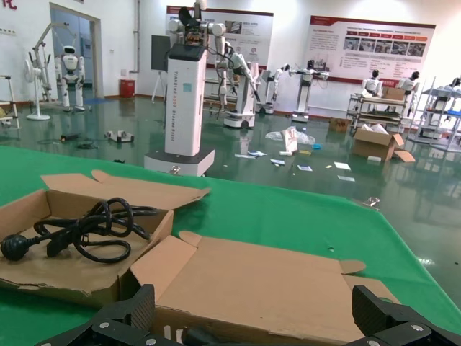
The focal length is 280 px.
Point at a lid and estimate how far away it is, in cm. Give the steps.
Pixel: (140, 192)
Edges: (47, 175), (195, 201)
Span in the image = √((195 − 47)² + (201 − 175)²) = 150 px
Physical span ≈ 30.8 cm
Distance = focal length × physical span / span in the image = 280 × 30.8 / 150 = 57.5 cm
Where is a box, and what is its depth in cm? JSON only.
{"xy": [69, 277], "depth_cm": 38.2}
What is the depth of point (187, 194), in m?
0.63
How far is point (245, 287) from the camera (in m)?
0.36
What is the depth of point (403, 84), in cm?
564.1
